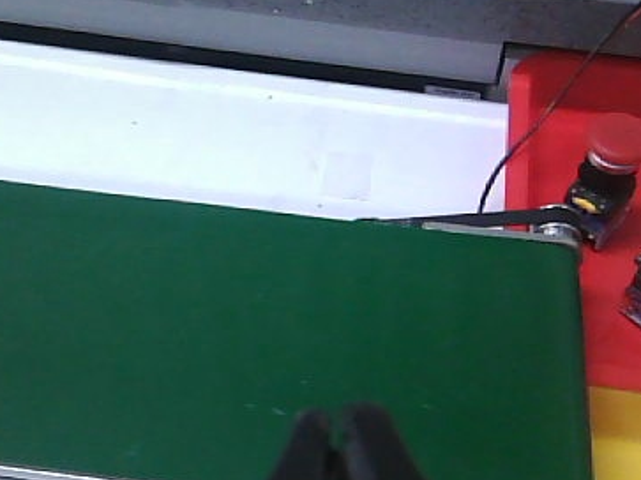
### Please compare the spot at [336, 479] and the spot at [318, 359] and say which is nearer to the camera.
spot at [336, 479]

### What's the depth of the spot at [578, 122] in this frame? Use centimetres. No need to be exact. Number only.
58

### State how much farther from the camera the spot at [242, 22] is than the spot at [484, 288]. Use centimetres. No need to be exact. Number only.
18

